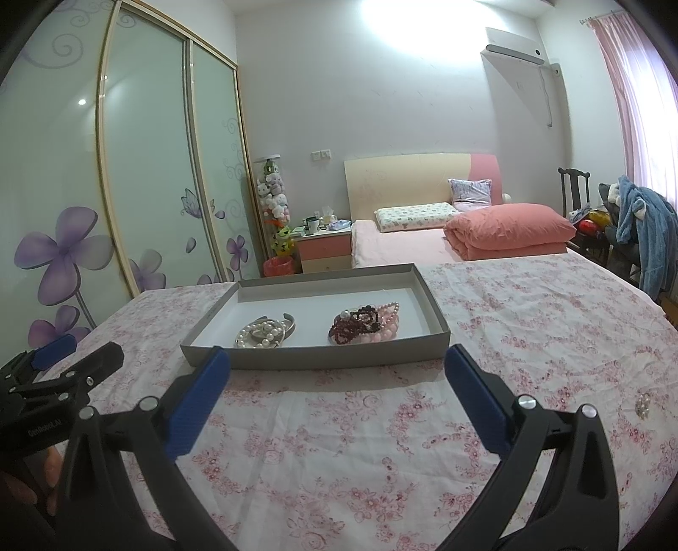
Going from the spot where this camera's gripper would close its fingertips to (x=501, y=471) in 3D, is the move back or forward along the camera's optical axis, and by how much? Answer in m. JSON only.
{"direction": "back", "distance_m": 0.091}

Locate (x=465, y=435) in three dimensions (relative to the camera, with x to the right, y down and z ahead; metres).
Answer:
(0.105, 0.131, 0.166)

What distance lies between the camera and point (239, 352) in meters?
0.273

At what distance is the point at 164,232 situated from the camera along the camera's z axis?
1.156m

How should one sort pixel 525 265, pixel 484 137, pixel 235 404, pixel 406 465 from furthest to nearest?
pixel 484 137, pixel 525 265, pixel 235 404, pixel 406 465

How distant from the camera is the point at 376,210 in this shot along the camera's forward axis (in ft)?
7.348

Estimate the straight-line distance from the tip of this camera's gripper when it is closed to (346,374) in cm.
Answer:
15.2

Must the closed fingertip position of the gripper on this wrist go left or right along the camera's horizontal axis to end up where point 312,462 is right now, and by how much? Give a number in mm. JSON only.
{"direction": "left", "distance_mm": 21}

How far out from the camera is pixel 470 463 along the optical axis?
14.0cm

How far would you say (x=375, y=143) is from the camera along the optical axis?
2.099m

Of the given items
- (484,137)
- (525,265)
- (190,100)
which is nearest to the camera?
(525,265)

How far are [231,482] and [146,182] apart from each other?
137.9 cm

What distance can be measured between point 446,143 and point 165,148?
88.41 inches

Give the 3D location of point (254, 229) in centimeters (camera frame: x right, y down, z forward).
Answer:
(-77.2, -44.3, 232.1)

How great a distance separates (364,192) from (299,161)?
26.02 inches

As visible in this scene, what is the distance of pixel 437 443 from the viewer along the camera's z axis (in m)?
0.167

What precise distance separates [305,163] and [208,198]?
1025 millimetres

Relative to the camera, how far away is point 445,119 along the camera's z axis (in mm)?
1946

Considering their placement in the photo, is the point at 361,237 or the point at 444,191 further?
the point at 444,191

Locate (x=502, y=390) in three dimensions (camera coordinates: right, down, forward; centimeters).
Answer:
(5.3, 3.6, 6.5)

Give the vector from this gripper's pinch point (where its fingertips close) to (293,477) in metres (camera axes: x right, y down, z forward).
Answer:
(-0.036, 0.120, 0.027)

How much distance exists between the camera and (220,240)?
1.700m

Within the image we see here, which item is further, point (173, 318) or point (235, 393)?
point (173, 318)

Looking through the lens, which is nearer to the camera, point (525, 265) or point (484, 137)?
point (525, 265)

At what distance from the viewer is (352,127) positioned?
206.2 centimetres

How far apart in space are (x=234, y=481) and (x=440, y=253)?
4.706 ft

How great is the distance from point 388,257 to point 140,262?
1.301 meters
